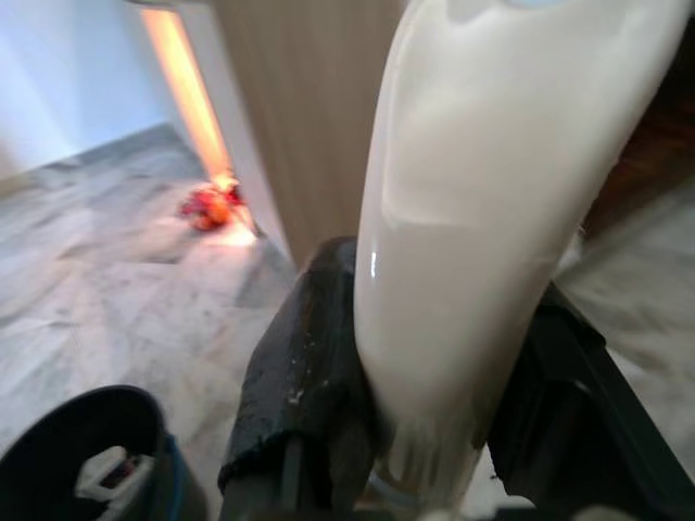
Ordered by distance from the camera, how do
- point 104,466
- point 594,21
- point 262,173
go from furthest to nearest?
1. point 262,173
2. point 104,466
3. point 594,21

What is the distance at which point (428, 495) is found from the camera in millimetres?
73

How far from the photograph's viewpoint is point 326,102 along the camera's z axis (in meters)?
1.028

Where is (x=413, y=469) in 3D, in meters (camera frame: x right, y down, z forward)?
(0.010, 0.034, 0.069)

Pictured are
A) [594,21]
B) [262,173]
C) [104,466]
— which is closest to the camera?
[594,21]

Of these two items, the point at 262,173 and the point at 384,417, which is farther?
the point at 262,173

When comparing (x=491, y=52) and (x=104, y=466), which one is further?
(x=104, y=466)

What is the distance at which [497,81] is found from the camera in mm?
67

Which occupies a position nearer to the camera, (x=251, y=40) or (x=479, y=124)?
(x=479, y=124)

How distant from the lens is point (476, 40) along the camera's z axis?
6.7 centimetres

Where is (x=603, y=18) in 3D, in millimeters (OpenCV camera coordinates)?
(36, -33, 62)

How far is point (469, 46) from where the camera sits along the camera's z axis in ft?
0.222

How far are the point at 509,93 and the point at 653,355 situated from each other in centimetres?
107.8

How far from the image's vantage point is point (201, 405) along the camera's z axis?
1.019 m

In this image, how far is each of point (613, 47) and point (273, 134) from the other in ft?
3.262

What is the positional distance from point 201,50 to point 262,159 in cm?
31.3

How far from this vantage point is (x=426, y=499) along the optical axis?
0.244 ft

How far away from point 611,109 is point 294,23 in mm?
984

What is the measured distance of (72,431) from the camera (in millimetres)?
816

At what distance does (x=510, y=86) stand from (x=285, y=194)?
3.422ft

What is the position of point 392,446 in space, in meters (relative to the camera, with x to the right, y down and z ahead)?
(0.007, 0.030, 0.068)

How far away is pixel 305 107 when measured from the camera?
101.1 cm

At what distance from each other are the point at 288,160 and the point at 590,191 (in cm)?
101.5
